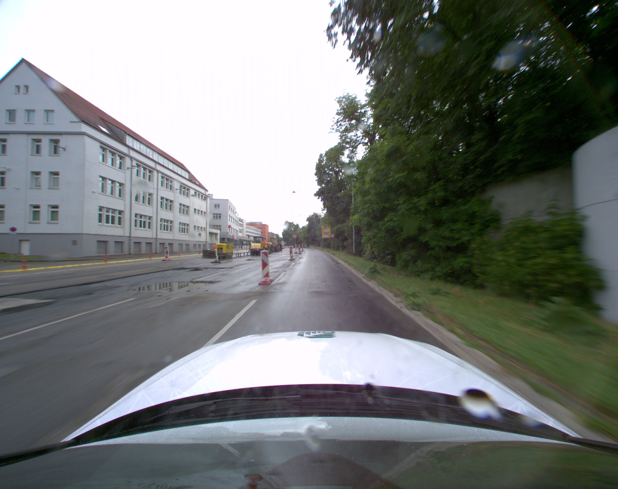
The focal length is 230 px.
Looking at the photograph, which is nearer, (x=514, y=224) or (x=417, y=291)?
(x=417, y=291)

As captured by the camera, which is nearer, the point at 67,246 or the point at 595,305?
the point at 595,305

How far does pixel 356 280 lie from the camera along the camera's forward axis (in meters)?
8.96

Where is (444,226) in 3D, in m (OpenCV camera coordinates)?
(5.53, -0.67, 9.75)

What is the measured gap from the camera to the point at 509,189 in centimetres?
817

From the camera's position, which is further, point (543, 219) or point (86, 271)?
point (86, 271)

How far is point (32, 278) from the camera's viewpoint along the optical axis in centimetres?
974

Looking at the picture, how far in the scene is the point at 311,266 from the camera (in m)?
14.6

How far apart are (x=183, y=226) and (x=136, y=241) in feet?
44.3

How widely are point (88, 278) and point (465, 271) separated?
54.1 ft

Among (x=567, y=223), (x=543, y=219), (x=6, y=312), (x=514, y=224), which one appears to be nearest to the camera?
(x=6, y=312)

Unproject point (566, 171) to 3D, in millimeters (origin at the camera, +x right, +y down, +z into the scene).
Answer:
(7685, -2138, 7010)

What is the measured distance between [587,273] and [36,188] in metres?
43.7

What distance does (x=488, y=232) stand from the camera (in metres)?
9.03

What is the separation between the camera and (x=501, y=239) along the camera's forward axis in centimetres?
754

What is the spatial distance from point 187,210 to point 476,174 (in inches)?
2050

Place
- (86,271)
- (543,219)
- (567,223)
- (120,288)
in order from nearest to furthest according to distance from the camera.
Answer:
1. (567,223)
2. (543,219)
3. (120,288)
4. (86,271)

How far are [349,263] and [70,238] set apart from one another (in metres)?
31.9

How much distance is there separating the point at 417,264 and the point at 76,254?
35168 mm

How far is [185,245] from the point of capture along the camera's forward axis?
48107 millimetres

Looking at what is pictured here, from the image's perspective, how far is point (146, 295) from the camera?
6.74 meters

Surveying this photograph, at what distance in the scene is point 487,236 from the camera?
8105 mm

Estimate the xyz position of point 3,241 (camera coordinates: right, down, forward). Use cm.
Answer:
(-3497, -16, 2607)
